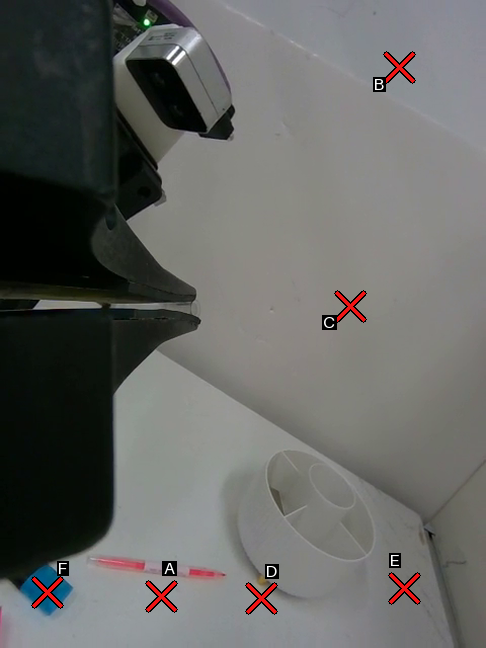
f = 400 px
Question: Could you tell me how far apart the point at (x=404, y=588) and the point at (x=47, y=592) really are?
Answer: 46.4 cm

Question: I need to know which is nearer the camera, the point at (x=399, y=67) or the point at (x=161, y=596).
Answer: The point at (x=161, y=596)

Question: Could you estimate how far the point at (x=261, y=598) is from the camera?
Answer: 42.5 cm

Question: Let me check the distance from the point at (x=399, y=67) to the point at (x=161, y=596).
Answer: 74.4 cm

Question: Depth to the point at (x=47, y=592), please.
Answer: 32.2 cm

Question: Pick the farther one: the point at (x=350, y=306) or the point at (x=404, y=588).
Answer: The point at (x=350, y=306)

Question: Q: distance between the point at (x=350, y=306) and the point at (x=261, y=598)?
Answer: 44.9 cm

